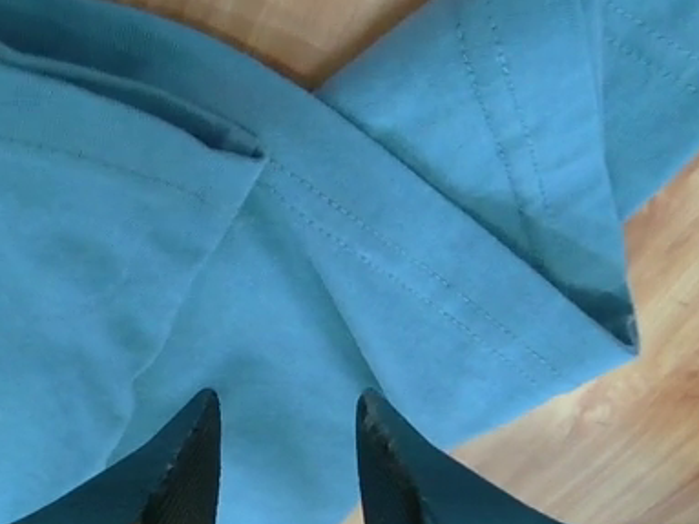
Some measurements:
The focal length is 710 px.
(1) What is the direct line distance between the point at (x=345, y=154) and the point at (x=66, y=433)? Give it in centimetres.
Solution: 11.6 cm
(2) Estimate how far from the lens the point at (x=393, y=68) is. Give it in centimetres.
Solution: 15.3 cm
(3) Give me the depth of the point at (x=345, y=154). Give it in centimetres.
Solution: 16.3 cm
(4) How far is the point at (x=395, y=128) from me, looking through this camera? Give it in centimetres.
Solution: 16.2 cm
